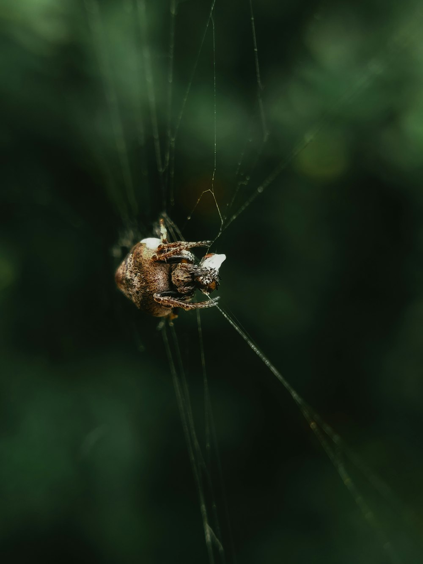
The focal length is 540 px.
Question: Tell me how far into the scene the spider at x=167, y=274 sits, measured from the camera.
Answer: Maybe 6.3 centimetres.

